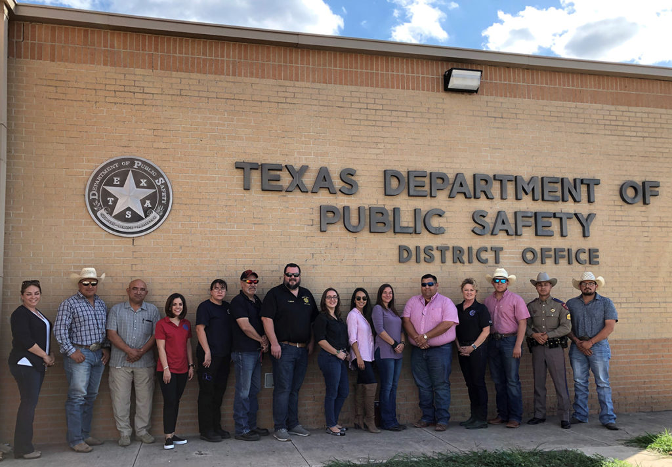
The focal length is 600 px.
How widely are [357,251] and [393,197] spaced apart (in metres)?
0.98

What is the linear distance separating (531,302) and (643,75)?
4.49 metres

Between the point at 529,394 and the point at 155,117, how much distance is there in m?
6.69

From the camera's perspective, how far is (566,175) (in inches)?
376

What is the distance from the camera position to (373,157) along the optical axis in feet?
29.0

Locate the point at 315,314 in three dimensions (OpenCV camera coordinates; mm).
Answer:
(-277, 1086, 8023)

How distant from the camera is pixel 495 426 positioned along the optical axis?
27.0 feet

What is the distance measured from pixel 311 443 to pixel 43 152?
502 centimetres

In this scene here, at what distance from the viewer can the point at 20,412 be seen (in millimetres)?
6715

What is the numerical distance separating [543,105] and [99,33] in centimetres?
673

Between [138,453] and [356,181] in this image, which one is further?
[356,181]

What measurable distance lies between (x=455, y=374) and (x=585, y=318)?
2003mm

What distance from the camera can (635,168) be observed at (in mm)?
9812

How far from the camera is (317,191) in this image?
8.53 m

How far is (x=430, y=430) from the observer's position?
798 cm

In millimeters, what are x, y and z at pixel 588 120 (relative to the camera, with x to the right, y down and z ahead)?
(4116, -1842, 9742)

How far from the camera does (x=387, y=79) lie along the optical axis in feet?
29.7

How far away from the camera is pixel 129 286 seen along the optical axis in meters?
7.45

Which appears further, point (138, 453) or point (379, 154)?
point (379, 154)

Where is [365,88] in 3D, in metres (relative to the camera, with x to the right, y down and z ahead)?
(0.44, -2.17, 8.93)
